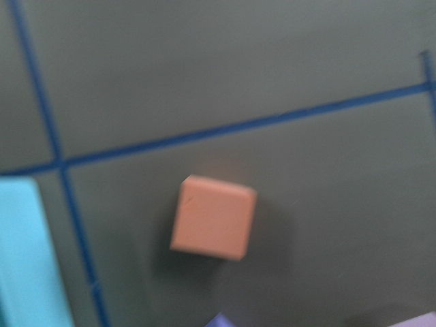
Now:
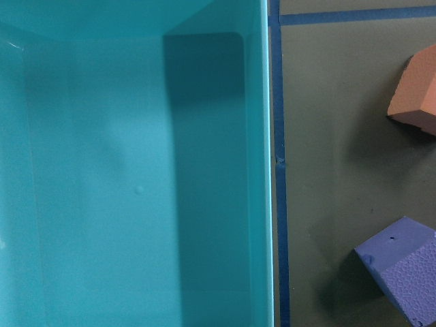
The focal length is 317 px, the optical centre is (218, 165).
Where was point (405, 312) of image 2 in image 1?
out of view
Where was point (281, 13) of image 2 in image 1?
[66, 155]
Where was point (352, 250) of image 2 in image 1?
out of view
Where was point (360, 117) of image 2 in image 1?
[158, 234]
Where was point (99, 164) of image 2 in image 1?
out of view
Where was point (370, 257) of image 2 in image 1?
out of view
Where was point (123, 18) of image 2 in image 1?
out of view
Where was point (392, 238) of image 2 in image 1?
out of view
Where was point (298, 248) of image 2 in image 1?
out of view
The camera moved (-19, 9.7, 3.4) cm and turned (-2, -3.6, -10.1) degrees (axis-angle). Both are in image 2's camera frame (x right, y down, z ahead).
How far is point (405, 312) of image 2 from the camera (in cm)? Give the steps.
Same point in image 1: out of view, so can't triangulate
Depth by eye ≈ 26.2 cm
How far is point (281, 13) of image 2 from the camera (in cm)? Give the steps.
Same point in image 1: (66, 155)
Lens distortion: small
Corrected for the turn = (66, 155) rotated by (2, 3.6, 10.1) degrees = (94, 120)
Shift in x = 94 − 281 = -187 px
Pixels from centre = 94 − 218 = -124 px
Depth = (focal length × move right − pixels from centre × move ahead) / shift = (317 × (-19) − (-124) × 3.4) / (-187) = (-6023 − (-421.6)) / (-187) = -5601.4 / (-187) = 30.0 cm
